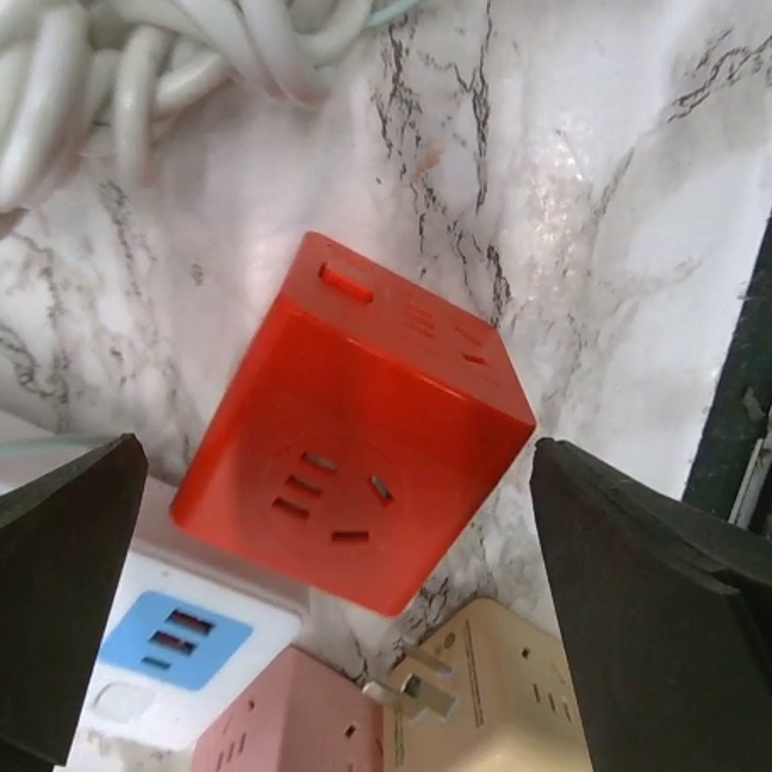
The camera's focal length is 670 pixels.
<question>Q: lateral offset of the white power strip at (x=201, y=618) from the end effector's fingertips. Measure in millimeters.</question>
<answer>Left 41mm.</answer>
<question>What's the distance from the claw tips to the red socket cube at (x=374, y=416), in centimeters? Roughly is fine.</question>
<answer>2cm.</answer>
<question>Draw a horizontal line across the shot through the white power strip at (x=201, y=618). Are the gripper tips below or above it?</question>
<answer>Above.</answer>
